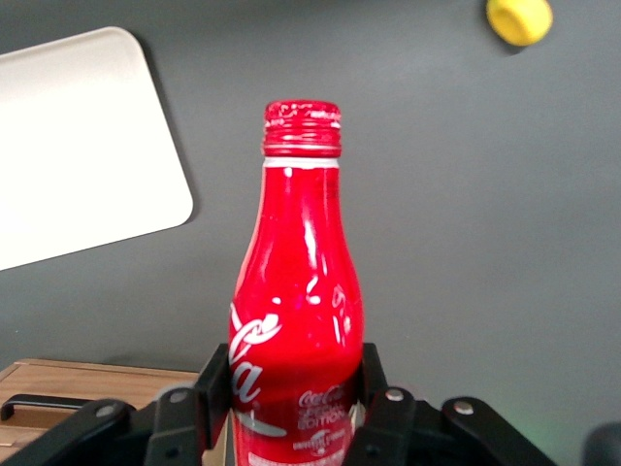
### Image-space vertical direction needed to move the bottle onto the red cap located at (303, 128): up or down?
up

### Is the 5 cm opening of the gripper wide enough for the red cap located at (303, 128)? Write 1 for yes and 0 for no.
1

